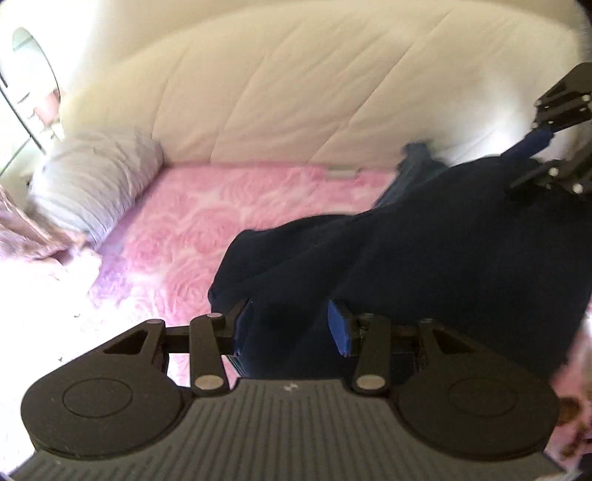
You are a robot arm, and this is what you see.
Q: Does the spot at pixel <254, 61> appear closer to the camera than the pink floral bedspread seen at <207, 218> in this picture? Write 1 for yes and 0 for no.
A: 1
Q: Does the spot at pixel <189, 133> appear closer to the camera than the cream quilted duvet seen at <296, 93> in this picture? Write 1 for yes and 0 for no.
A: 0
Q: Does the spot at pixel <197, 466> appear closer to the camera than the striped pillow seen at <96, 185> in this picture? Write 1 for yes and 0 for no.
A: 1
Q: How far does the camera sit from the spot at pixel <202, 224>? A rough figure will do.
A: 47cm
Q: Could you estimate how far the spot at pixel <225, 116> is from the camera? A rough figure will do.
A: 43cm
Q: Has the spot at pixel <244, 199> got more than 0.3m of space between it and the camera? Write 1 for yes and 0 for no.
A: 1
